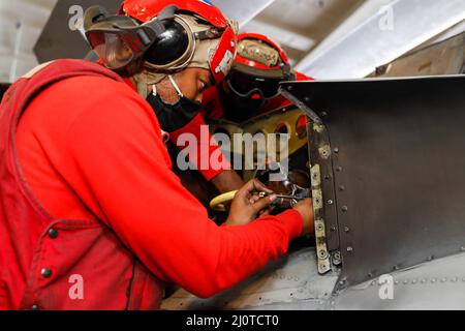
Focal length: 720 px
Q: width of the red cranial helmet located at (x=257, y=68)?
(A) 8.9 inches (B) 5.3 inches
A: (A)
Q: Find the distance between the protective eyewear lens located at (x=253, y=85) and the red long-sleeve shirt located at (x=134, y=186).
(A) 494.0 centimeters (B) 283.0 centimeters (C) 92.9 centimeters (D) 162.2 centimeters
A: (C)
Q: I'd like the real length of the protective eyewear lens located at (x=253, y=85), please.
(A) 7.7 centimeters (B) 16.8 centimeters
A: (B)
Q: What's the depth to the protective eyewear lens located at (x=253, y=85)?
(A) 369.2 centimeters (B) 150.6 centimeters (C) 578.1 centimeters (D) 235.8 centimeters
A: (D)
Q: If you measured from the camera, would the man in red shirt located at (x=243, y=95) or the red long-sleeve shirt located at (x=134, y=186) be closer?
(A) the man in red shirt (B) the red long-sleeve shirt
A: (B)
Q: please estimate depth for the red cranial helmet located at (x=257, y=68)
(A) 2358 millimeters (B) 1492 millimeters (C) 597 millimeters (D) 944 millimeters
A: (A)
